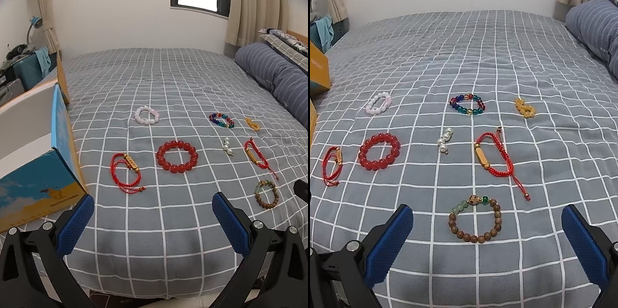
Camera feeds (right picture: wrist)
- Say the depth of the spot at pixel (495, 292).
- 15.5 cm.
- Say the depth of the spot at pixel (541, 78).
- 43.4 cm.
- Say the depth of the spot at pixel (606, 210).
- 19.4 cm.
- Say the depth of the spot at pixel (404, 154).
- 28.2 cm.
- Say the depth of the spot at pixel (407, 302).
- 15.0 cm.
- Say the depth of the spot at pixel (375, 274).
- 6.1 cm.
